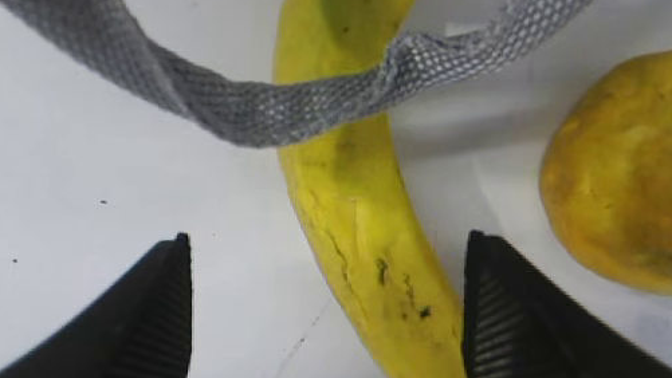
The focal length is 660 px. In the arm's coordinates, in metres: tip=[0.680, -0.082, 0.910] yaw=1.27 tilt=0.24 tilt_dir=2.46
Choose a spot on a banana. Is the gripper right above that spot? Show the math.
Banana: pixel (356, 166)
Spot straight below the gripper: (302, 191)
Offset right in the image ~ 0.015 m
Offset up in the image ~ 0.007 m
Image right, in the arm's axes = (cos(yaw), sin(yaw)) = (cos(1.27), sin(1.27)) = (0.296, 0.955)
Image up, in the arm's axes = (-sin(yaw), cos(yaw)) = (-0.955, 0.296)
Move = offset right * image right + offset up * image up = 0.015 * (0.296, 0.955) + 0.007 * (-0.955, 0.296) = (-0.002, 0.016) m
New position = tip + move = (0.680, -0.082) + (-0.002, 0.016) = (0.678, -0.066) m
Length of the move = sqrt((-0.002)**2 + 0.016**2) = 0.016 m
Lined up (within 0.02 m)? 0.016 < 0.02, so yes
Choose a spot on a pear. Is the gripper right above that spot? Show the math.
Pear: pixel (652, 166)
Spot straight below the gripper: (302, 191)
Offset right in the image ~ 0.084 m
Offset up in the image ~ 0.010 m
Image right, in the arm's axes = (cos(yaw), sin(yaw)) = (cos(1.27), sin(1.27)) = (0.296, 0.955)
Image up, in the arm's axes = (-sin(yaw), cos(yaw)) = (-0.955, 0.296)
Move = offset right * image right + offset up * image up = 0.084 * (0.296, 0.955) + 0.010 * (-0.955, 0.296) = (0.015, 0.083) m
New position = tip + move = (0.680, -0.082) + (0.015, 0.083) = (0.695, 0.001) m
Length of the move = sqrt(0.015**2 + 0.083**2) = 0.084 m
Lined up (within 0.02 m)? 0.084 >= 0.02, so no
